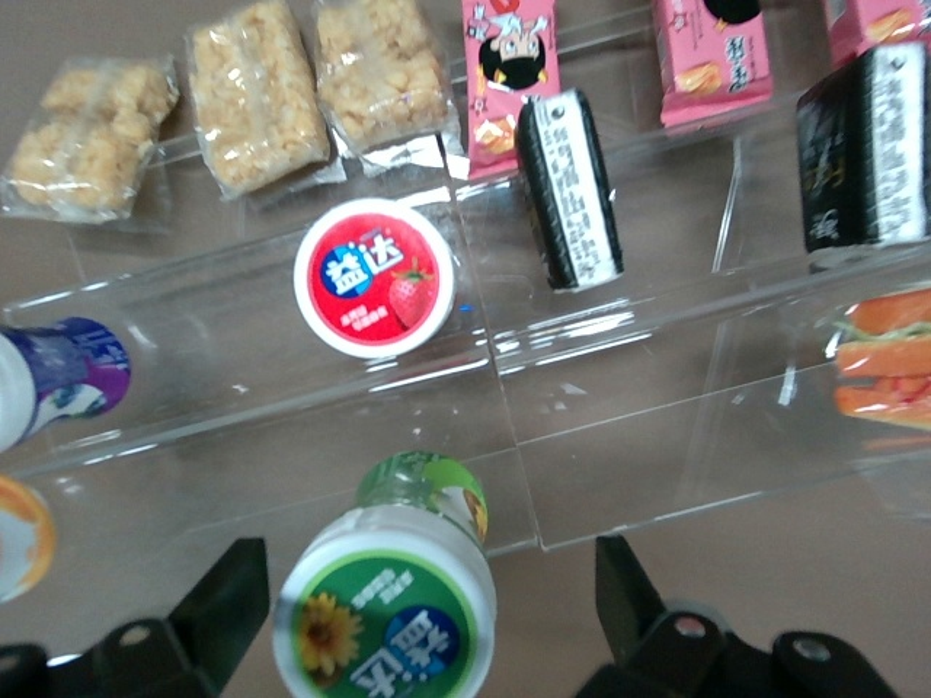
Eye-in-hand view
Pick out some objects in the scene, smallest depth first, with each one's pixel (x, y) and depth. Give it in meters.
- red round gum container: [374, 278]; 0.191 m
- packaged sandwich: [882, 359]; 0.191 m
- black snack package: [560, 157]; 0.212 m
- black snack package: [863, 128]; 0.212 m
- pink snack packet: [713, 55]; 0.282 m
- pink snack packet: [511, 54]; 0.284 m
- packaged sandwich: [383, 79]; 0.300 m
- packaged sandwich: [85, 153]; 0.305 m
- packaged sandwich: [259, 121]; 0.311 m
- clear plastic display rack: [700, 377]; 0.359 m

